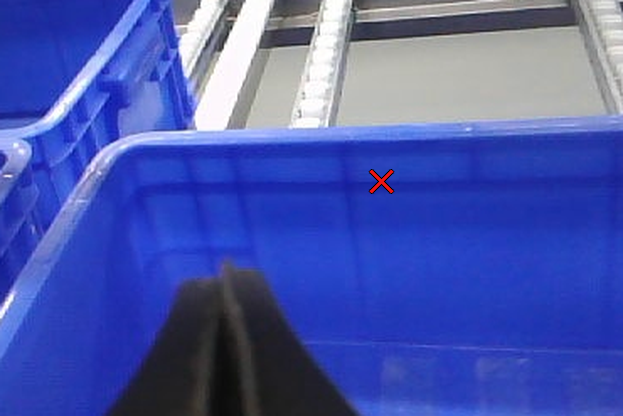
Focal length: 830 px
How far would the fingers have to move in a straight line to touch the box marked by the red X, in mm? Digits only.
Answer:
365
